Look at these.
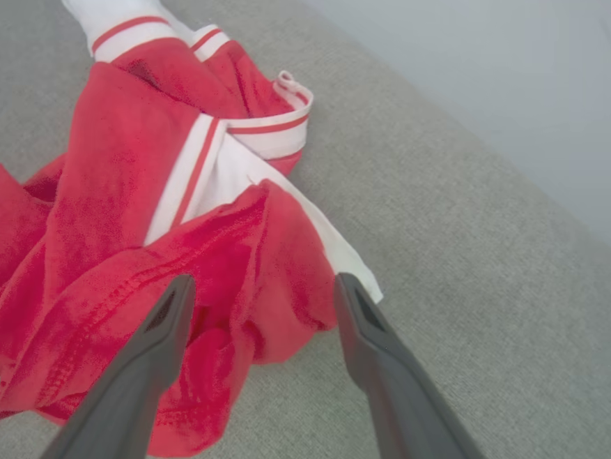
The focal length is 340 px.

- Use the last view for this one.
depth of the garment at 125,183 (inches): 5.8
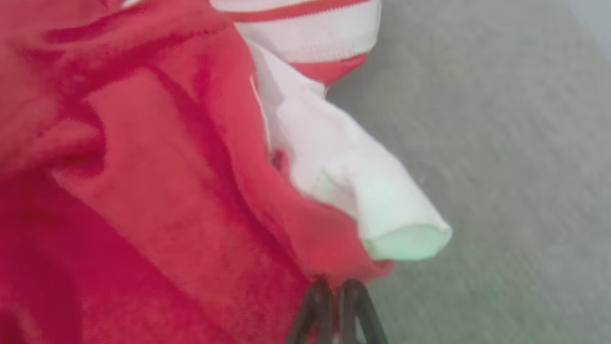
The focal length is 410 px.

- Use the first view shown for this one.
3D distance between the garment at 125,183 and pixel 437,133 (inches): 8.4
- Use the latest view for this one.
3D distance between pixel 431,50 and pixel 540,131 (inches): 2.5
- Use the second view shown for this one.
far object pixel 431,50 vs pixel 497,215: pixel 431,50
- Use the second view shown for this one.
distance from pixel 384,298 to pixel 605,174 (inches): 4.5
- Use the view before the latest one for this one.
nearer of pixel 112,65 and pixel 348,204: pixel 112,65
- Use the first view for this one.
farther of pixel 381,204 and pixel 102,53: pixel 381,204
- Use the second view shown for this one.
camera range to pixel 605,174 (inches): 6.8
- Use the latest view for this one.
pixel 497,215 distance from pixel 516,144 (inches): 1.4
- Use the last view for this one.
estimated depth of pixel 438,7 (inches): 8.5
